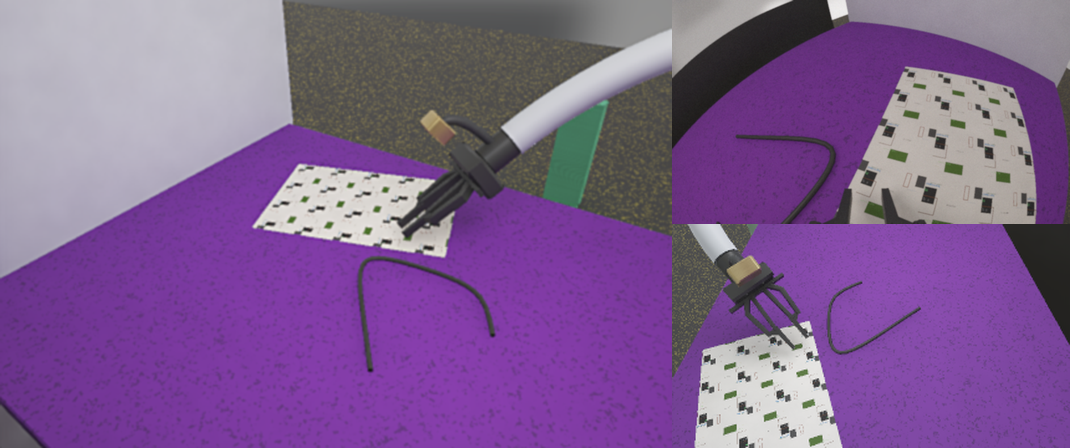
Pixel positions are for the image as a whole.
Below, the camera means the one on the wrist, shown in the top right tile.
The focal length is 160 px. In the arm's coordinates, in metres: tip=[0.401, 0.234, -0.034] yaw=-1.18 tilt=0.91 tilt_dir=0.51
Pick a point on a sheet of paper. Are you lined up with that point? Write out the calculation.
Sheet of paper: at (948, 155)
Where the gripper would land if lowered vertically: (869, 198)
Offset right in the image ≈ 0.086 m
Offset up in the image ≈ 0.036 m
Image right, in the arm's axes = (cos(yaw), sin(yaw)) = (cos(-1.18), sin(-1.18)) = (0.381, -0.925)
Image up, in the arm's axes = (-sin(yaw), cos(yaw)) = (0.925, 0.381)
Move = offset right * image right + offset up * image up = 0.086 * (0.381, -0.925) + 0.036 * (0.925, 0.381) = (0.066, -0.066) m
Target = tip + move = (0.401, 0.234) + (0.066, -0.066) = (0.467, 0.168) m
Length of the move = sqrt(0.066^2 + (-0.066)^2) = 0.093 m
Lined up (within 0.02 m)? 0.093 >= 0.02, so no
